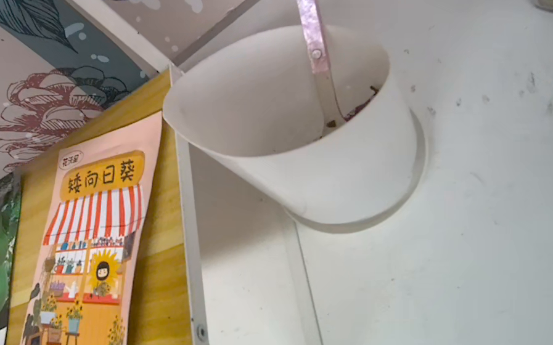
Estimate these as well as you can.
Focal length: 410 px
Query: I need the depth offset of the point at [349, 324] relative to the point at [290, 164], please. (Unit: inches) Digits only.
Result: 4.7
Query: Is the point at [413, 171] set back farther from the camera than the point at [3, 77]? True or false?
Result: False
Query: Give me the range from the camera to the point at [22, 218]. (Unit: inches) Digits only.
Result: 11.7
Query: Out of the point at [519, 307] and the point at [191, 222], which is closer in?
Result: point at [191, 222]
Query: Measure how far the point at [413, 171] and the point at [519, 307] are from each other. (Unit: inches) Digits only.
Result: 4.0
